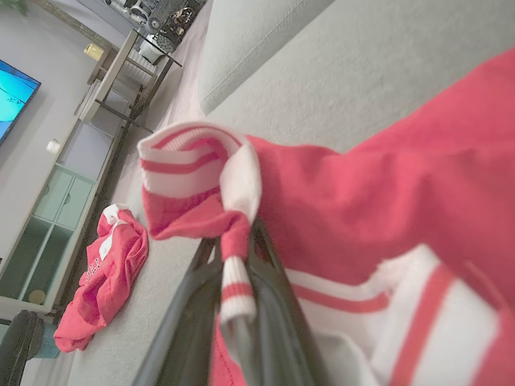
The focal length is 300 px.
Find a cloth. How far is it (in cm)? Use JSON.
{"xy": [116, 252], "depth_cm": 40.2}
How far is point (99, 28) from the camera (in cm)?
330.3
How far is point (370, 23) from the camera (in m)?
0.229
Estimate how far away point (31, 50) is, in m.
2.740
